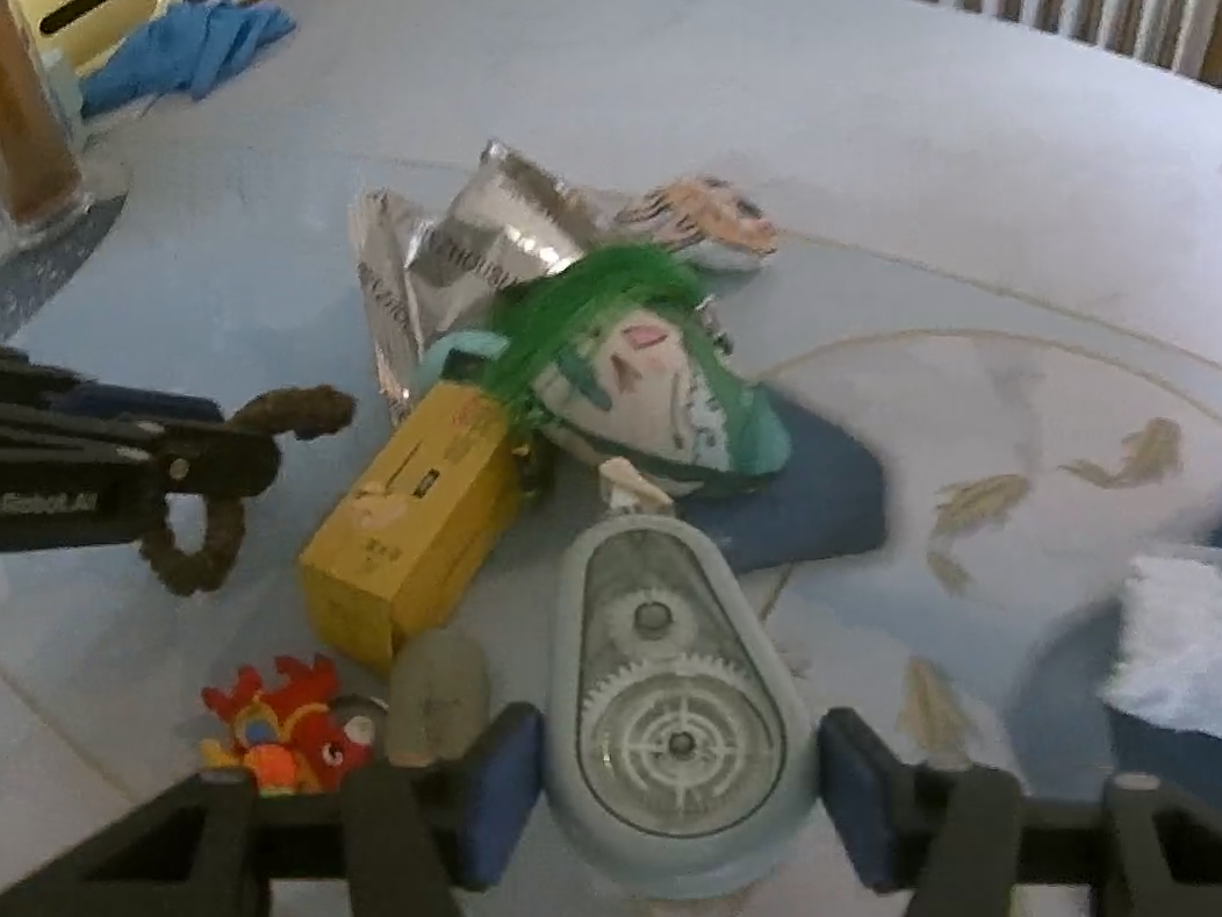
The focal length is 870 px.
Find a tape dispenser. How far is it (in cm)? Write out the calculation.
Pixel: (677, 683)
Edge pixels: (552, 674), (794, 685)
Apparent span = √((794 - 552)² + (685 - 674)²) = 242 px
Physical span ≈ 4.1 cm
Depth = focal length × physical span / apparent span = 870 × 4.1 / 242 = 14.7 cm
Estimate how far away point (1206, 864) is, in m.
0.07
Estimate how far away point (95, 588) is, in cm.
24.5
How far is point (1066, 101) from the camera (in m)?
0.41
